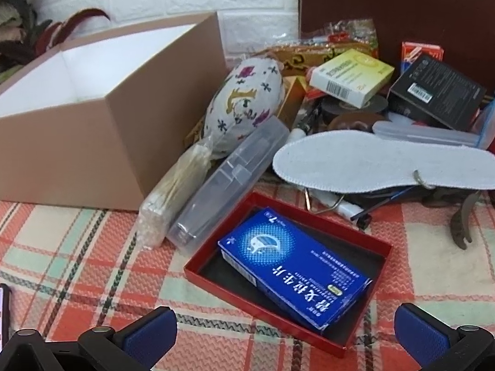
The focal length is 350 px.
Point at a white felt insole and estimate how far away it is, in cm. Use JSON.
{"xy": [331, 161], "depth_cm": 30.1}
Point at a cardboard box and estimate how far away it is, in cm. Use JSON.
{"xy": [89, 125], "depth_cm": 23.3}
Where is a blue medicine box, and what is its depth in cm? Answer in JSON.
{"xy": [307, 280], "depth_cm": 24.8}
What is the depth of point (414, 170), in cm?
29.2
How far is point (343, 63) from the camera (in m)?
0.386
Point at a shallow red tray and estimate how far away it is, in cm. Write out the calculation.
Location: (366, 253)
Edge pixels: (214, 232), (368, 302)
Span in pixels = sqrt((368 - 214)^2 + (302 - 232)^2) = 169 px
Physical span ≈ 13.7 cm
Distance from the camera = focal length * physical span / span in pixels = 350 * 13.7 / 169 = 28.4 cm
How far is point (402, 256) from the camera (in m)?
0.281
